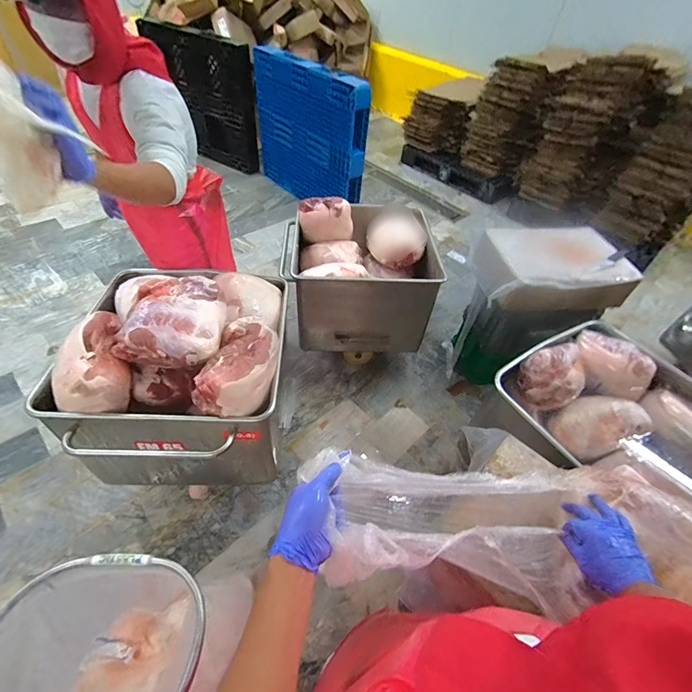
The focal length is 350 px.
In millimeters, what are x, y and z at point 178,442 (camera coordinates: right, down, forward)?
(-511, 294, 1085)

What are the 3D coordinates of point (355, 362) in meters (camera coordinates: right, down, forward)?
(0.057, 0.095, 2.032)

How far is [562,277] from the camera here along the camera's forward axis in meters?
1.513

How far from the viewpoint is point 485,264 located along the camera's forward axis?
5.634ft

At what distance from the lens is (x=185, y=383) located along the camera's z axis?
1123 millimetres

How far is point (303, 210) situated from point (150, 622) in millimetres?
1636

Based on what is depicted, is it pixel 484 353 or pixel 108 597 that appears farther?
pixel 484 353

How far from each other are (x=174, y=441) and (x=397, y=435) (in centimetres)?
106.4

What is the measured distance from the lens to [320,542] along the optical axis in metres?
0.458

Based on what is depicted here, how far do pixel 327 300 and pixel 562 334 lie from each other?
0.986 m

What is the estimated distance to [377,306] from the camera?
164.3 cm

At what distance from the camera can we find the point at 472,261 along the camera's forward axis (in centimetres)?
180.6

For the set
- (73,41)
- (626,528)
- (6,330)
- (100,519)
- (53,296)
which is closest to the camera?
(626,528)

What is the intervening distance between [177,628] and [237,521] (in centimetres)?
52.5

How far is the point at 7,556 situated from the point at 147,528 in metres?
0.491

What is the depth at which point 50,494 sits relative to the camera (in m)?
1.485

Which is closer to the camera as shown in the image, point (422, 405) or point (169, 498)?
point (169, 498)

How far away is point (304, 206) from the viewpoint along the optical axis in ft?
5.727

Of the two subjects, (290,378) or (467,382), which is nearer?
(290,378)

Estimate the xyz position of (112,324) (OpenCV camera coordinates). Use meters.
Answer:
(-0.656, -0.062, 0.998)

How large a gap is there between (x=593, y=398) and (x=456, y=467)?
0.679 m

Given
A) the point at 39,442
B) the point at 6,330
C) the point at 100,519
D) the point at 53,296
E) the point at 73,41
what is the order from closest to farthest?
the point at 73,41
the point at 100,519
the point at 39,442
the point at 6,330
the point at 53,296

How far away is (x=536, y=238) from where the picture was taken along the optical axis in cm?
151.3
